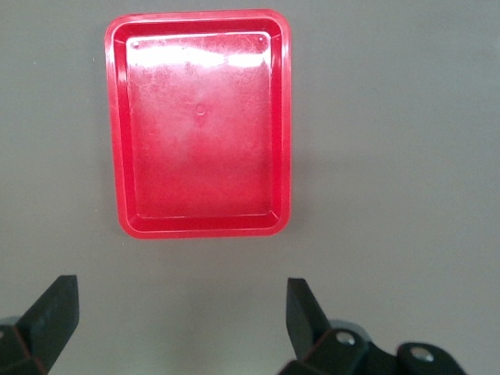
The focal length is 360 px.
### Going 60 centimeters along the direction the fingers point: short of the tray at (200, 81) still? Answer in JSON.
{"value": false}

### Report the horizontal and vertical correction that brings the gripper in line with the tray at (200, 81). [cm] Answer in JSON. Positive means right and up.
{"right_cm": 0.1, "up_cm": 12.9}

